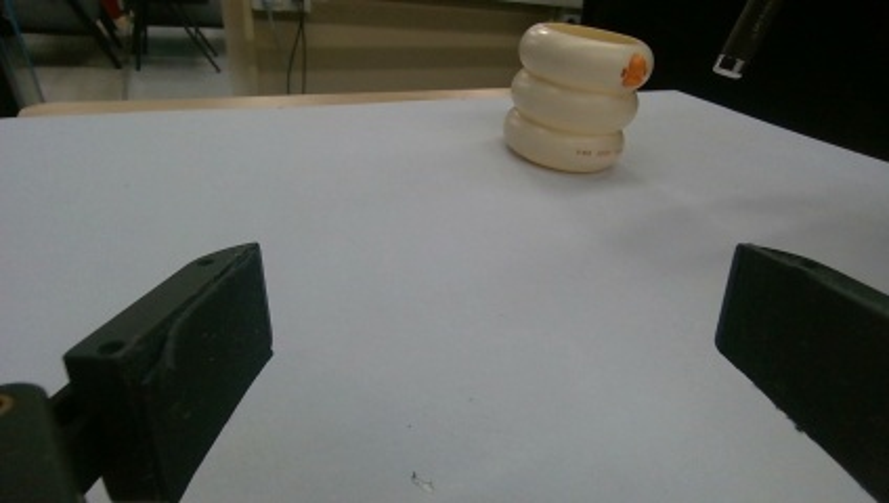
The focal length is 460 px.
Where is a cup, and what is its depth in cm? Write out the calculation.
Pixel: (577, 97)
Endpoints: (512, 85), (635, 112)
Size in pixels = √((635 - 512)² + (112 - 85)²) = 126 px
Real size ≈ 9.7 cm
Distance from the camera = focal length × real size / size in pixels = 460 × 9.7 / 126 = 35.4 cm
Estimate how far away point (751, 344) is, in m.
0.083
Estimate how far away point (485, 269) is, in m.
0.246
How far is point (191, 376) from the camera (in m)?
0.068
